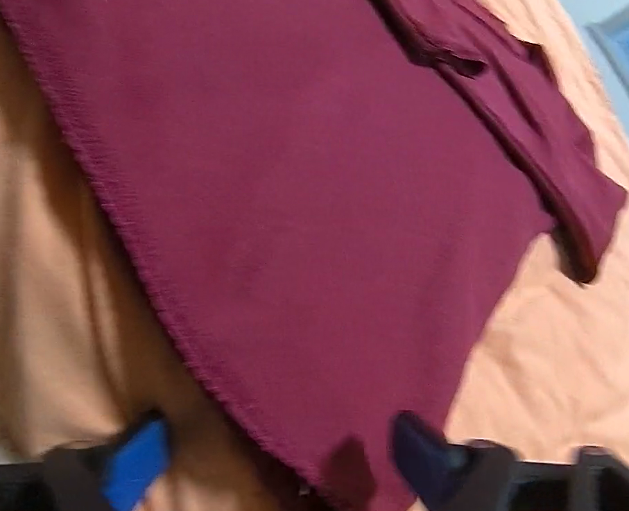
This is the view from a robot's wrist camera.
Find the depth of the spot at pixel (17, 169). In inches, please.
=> 5.0
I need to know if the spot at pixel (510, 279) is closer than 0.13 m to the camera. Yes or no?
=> No.
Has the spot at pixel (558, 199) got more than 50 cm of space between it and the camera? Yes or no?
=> No.
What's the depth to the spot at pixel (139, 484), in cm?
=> 9.5
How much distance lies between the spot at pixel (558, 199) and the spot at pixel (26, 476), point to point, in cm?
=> 38.0
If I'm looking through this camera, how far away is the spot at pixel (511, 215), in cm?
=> 30.7
